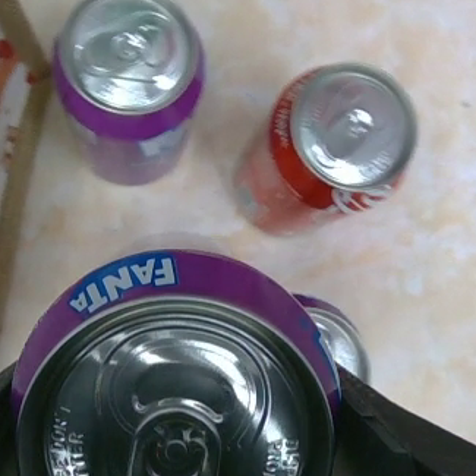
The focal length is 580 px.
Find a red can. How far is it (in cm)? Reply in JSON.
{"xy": [331, 155], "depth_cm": 23.5}
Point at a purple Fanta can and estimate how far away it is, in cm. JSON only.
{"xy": [129, 72], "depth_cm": 22.8}
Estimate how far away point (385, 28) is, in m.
0.361
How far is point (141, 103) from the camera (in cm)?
23.0
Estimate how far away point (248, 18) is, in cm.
35.1
